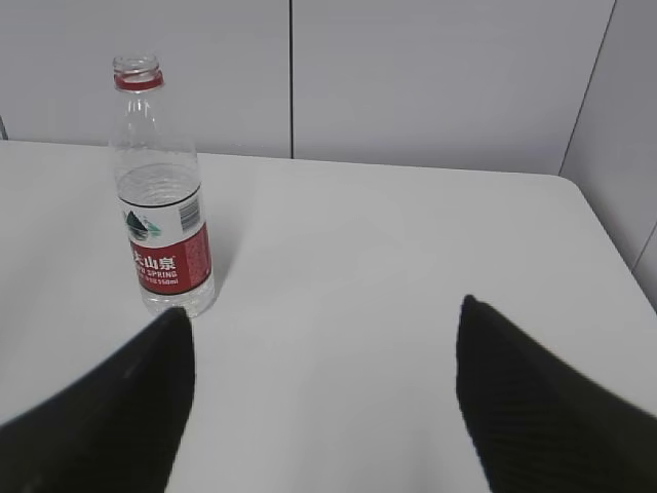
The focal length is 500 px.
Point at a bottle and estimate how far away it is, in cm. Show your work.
Pixel: (161, 195)
Edge pixels: (116, 193), (200, 181)
Apparent size = √((200 - 116)² + (193 - 181)²) = 85 px
Real size ≈ 6.2 cm
Depth = focal length × real size / apparent size = 500 × 6.2 / 85 = 36.5 cm
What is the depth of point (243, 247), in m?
0.541
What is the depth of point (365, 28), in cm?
62.5
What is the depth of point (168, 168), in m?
0.377
